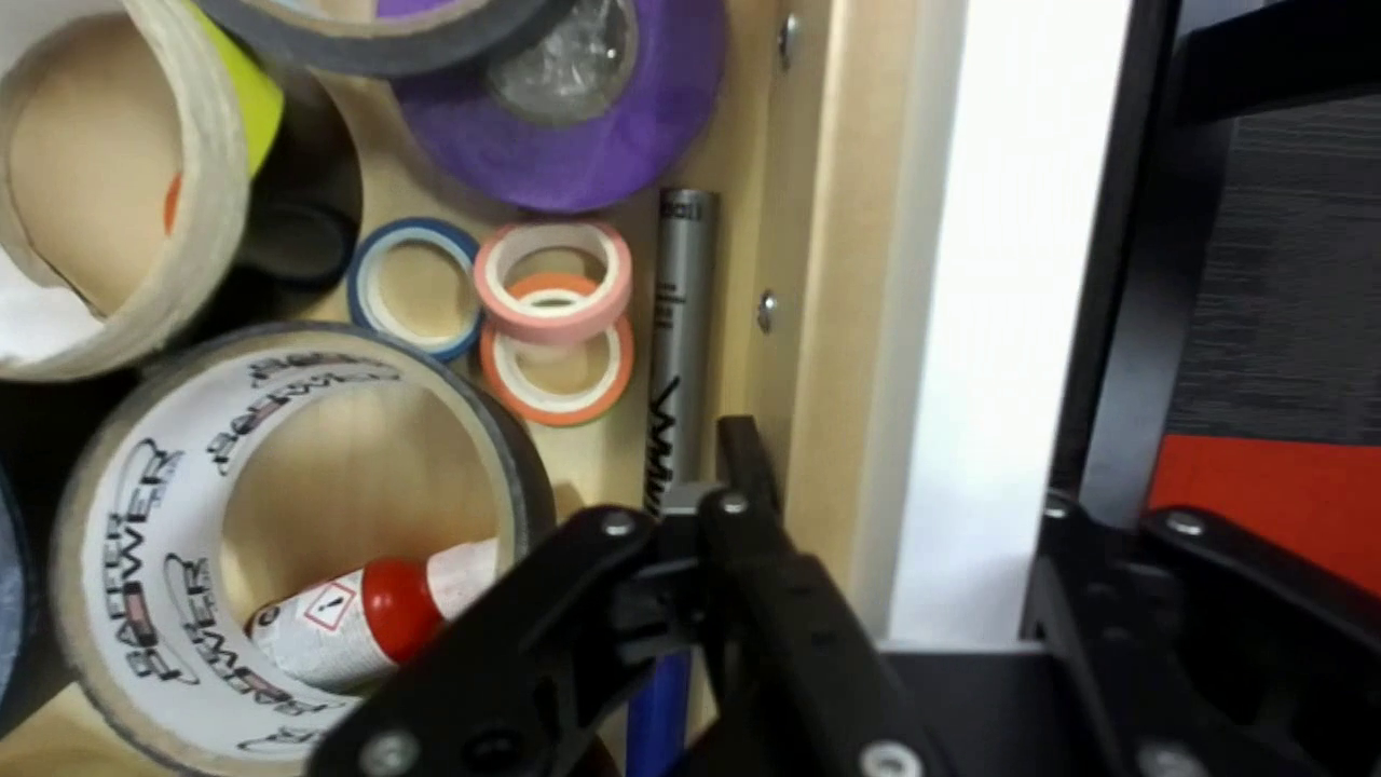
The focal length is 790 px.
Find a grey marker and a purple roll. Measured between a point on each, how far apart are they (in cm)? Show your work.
Grey marker: pixel (687, 206), depth ~ 21.5 cm
Purple roll: pixel (563, 165), depth ~ 21.7 cm
Offset across the image ~ 3.6 cm
Depth offset = 21.7 - 21.5 = 0.2 cm
Total distance = sqrt(offset across the image**2 + depth offset**2) = sqrt(3.6**2 + 0.2**2) = 3.6 cm
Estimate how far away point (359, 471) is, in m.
0.250
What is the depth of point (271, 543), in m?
0.255
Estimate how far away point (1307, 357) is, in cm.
93.2
